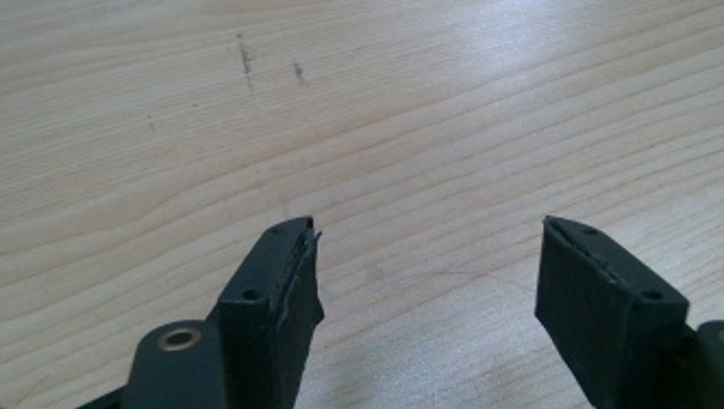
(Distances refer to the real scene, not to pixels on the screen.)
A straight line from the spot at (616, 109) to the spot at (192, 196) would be 0.159 metres long.
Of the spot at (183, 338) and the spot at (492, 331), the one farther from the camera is the spot at (492, 331).
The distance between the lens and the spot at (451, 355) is 0.128 metres.
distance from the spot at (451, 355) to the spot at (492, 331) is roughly 0.014 metres
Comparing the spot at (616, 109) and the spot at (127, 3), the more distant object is the spot at (127, 3).
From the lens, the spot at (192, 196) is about 0.170 metres away.
